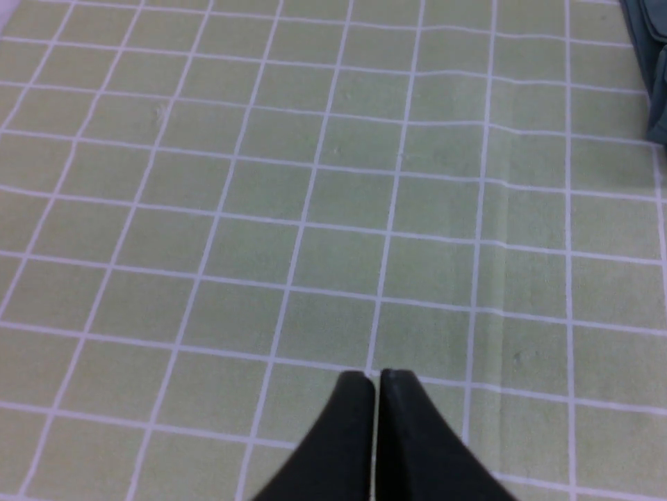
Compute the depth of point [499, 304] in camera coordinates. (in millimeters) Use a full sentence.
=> The depth of point [499, 304] is 318 mm.
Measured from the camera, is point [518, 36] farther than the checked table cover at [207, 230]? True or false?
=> true
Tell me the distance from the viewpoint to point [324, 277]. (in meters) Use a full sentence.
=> From where the picture was taken, point [324, 277] is about 0.333 m away.
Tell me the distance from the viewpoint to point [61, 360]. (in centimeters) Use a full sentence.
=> The distance from the camera to point [61, 360] is 31.9 cm.
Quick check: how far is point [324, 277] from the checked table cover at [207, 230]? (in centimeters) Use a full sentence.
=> The 3D distance between point [324, 277] and the checked table cover at [207, 230] comes to 7.3 cm.
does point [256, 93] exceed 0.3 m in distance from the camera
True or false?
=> true
